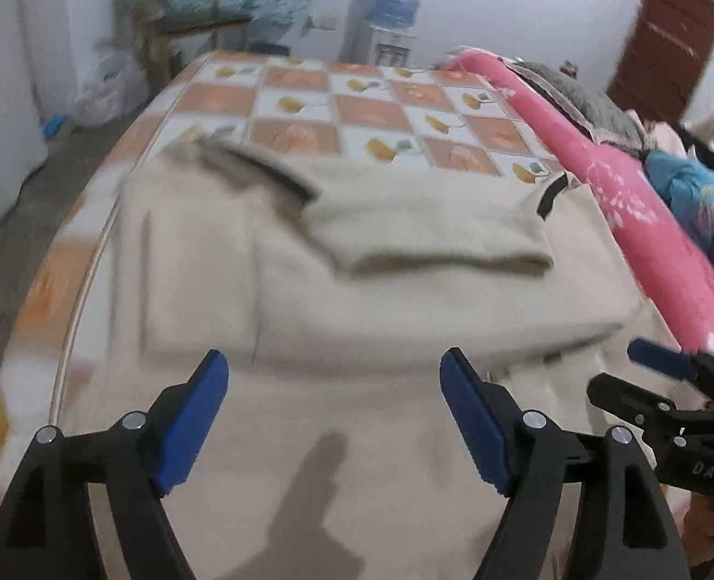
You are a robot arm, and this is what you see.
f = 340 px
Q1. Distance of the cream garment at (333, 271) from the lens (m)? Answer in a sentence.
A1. Along the camera's viewing axis, the cream garment at (333, 271) is 0.197 m out.

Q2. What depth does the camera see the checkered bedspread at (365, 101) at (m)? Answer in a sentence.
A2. In this image, the depth of the checkered bedspread at (365, 101) is roughly 0.407 m.

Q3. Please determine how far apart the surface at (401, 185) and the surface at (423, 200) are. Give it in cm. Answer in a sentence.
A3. The surface at (401, 185) and the surface at (423, 200) are 2.1 cm apart.

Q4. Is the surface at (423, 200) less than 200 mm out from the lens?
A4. Nope

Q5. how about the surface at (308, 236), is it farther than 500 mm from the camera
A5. Nope

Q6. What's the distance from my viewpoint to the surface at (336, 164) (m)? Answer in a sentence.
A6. The z-distance from the camera to the surface at (336, 164) is 0.253 m.

